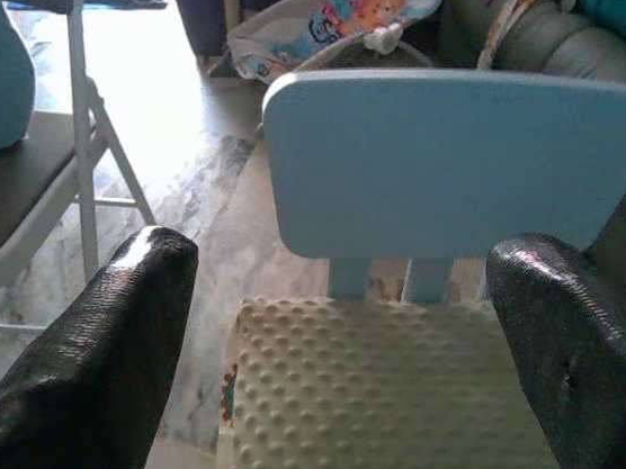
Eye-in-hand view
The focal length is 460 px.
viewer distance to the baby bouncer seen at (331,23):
134.5 centimetres
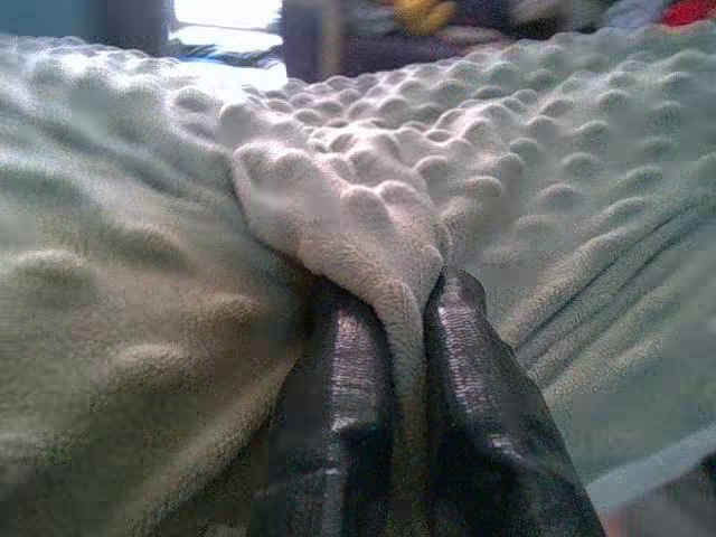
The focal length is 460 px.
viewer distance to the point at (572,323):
10.4 centimetres
